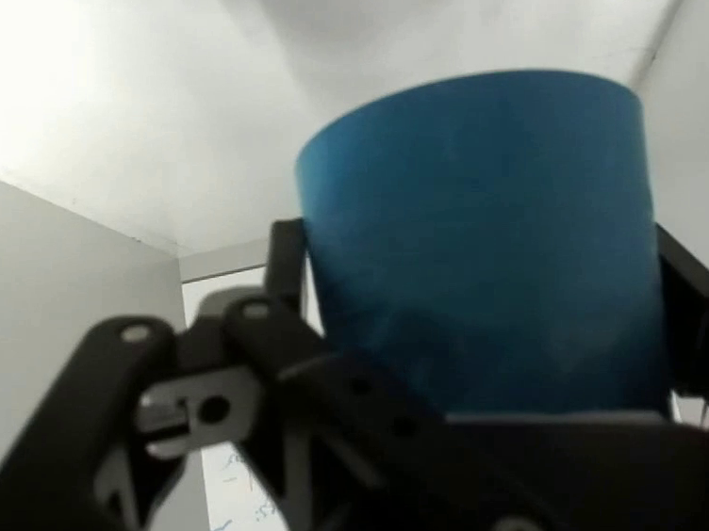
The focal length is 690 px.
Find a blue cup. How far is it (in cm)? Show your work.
Location: (488, 201)
Edges: (312, 269), (656, 238)
Apparent size = sqrt((656 - 312)**2 + (269 - 238)**2) = 345 px
Physical size ~ 6.6 cm
Depth = focal length * physical size / apparent size = 690 * 6.6 / 345 = 13.2 cm
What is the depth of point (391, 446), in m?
0.08
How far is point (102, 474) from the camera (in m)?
0.09
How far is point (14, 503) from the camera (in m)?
0.08
